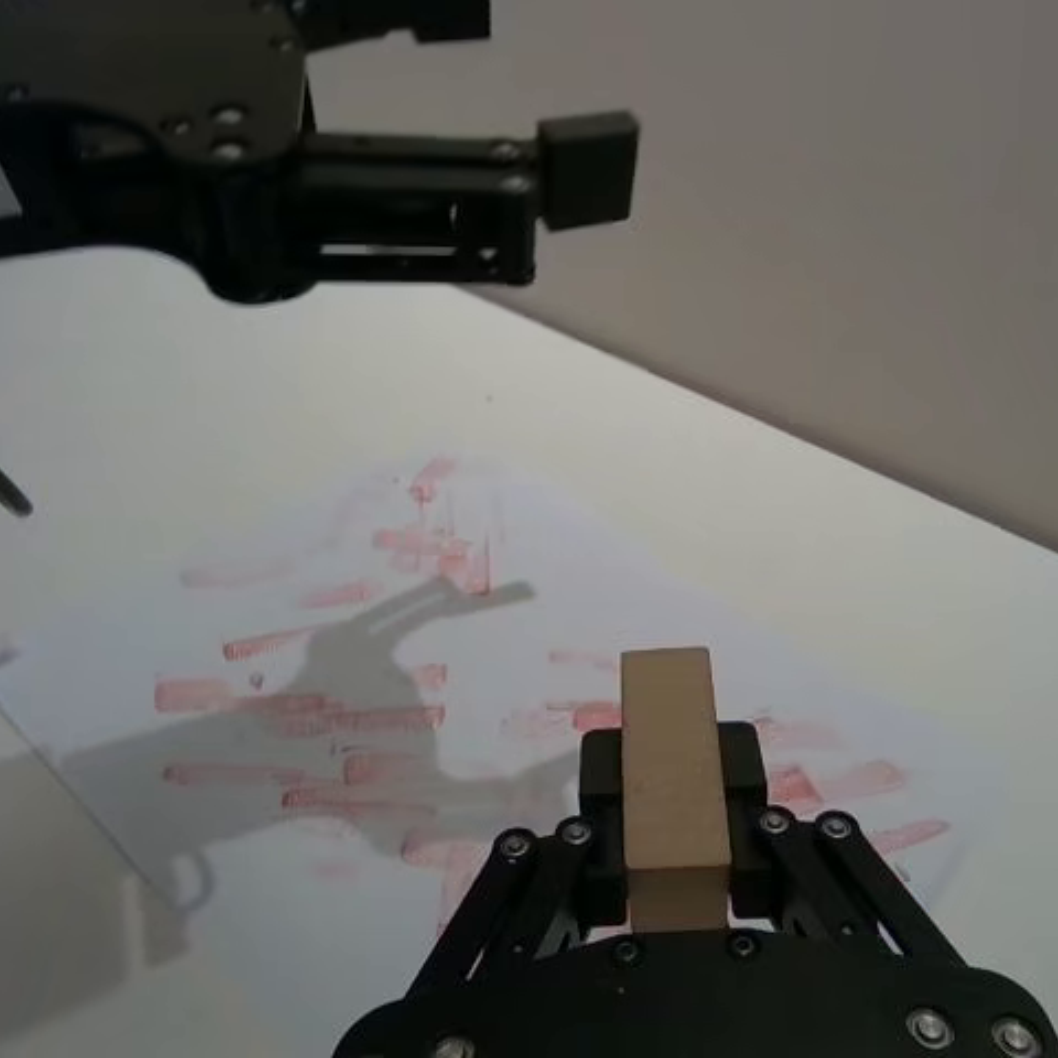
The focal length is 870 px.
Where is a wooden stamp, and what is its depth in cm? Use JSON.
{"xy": [671, 772], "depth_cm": 15.1}
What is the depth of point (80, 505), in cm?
37.1
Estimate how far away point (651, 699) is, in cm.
16.1
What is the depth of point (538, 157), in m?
0.17
